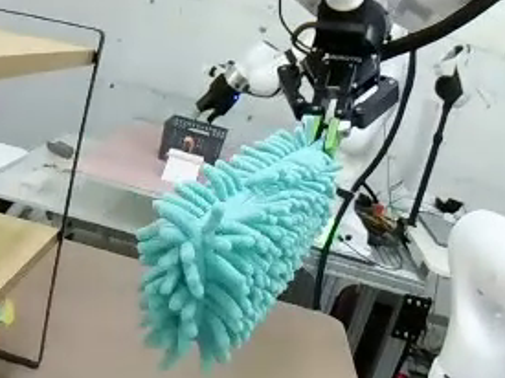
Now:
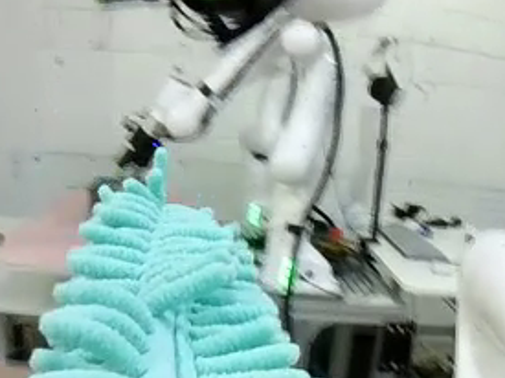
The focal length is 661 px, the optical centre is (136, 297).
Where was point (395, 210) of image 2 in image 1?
[437, 201]
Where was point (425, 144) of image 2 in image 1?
[477, 148]
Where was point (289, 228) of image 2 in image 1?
[339, 192]
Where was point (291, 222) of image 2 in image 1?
[341, 188]
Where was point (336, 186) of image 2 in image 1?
[389, 166]
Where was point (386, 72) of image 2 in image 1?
[454, 73]
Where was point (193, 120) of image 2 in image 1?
[275, 80]
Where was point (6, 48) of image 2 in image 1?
out of view
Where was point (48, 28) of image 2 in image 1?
out of view
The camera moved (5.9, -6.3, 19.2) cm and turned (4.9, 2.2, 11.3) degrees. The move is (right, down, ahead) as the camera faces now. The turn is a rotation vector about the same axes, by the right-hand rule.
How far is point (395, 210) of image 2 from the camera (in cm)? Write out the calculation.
Match in image 1: (437, 201)
Lens distortion: too large to triangulate
Depth ≈ 245.7 cm
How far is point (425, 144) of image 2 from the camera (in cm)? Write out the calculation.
Match in image 1: (477, 148)
Lens distortion: too large to triangulate
Depth ≈ 298.8 cm
